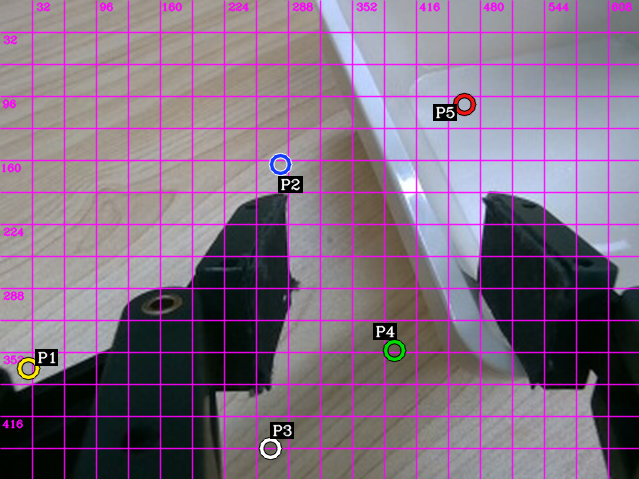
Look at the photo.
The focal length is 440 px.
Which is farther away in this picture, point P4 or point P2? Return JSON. {"result": "point P2"}
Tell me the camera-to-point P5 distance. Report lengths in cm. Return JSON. {"result_cm": 18.4}
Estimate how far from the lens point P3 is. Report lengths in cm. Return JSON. {"result_cm": 13.0}
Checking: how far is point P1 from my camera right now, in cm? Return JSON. {"result_cm": 14.2}
